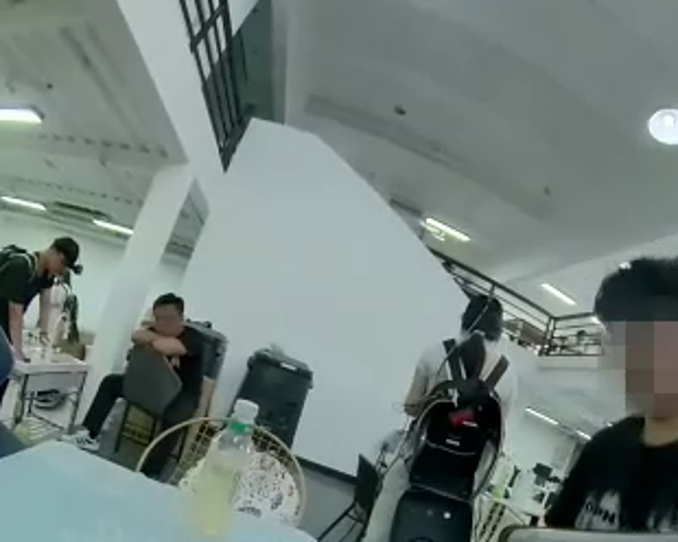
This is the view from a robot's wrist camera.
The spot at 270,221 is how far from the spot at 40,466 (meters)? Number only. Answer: 3.24
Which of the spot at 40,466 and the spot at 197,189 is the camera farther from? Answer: spot at 197,189
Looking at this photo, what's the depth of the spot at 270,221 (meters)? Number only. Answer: 3.48
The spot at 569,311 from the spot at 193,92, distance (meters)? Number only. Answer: 6.63
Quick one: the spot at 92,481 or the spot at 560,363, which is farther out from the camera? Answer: spot at 560,363
